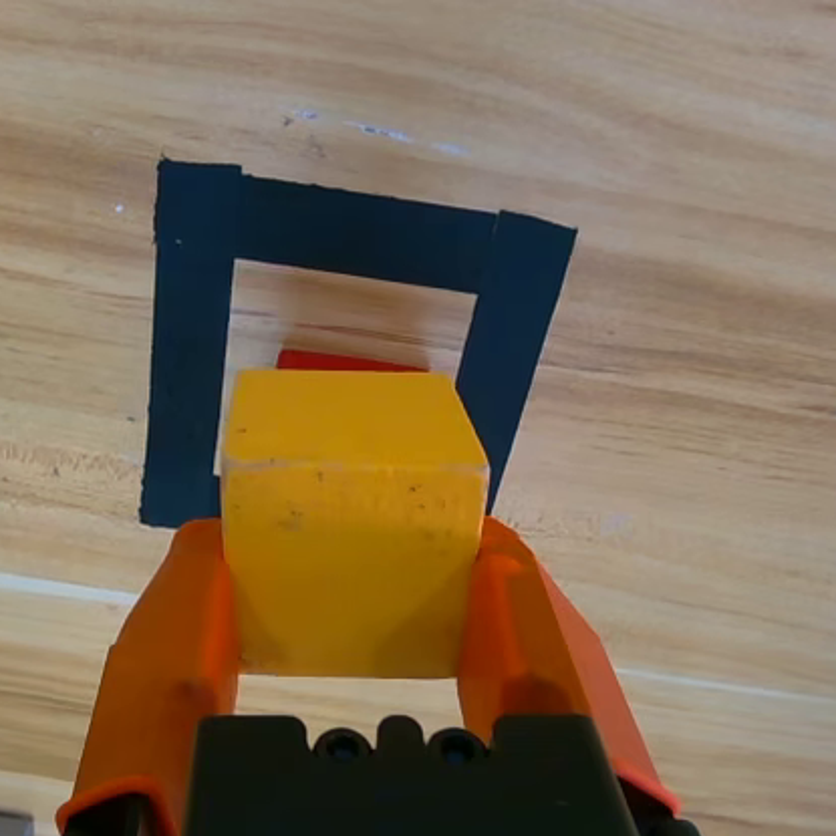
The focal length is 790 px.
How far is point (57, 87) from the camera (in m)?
0.182
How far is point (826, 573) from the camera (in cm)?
23.4
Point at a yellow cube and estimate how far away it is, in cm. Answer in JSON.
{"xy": [353, 472], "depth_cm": 12.1}
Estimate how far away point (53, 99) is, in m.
0.184
